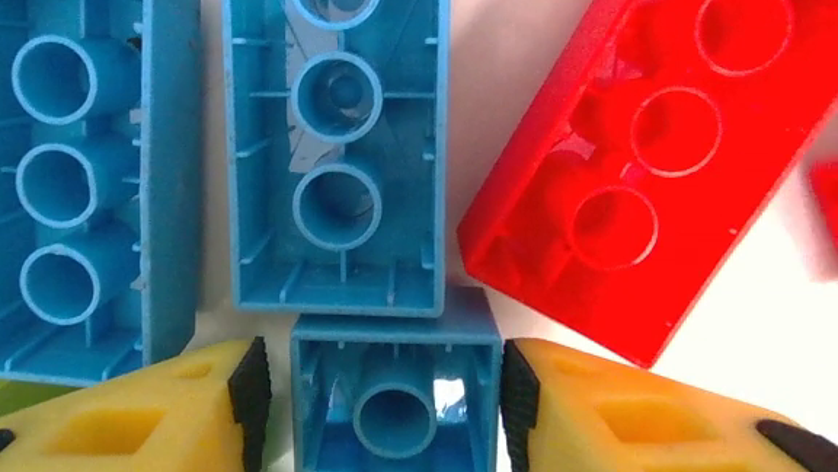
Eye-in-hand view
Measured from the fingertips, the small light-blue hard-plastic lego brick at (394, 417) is 0.9 cm away.
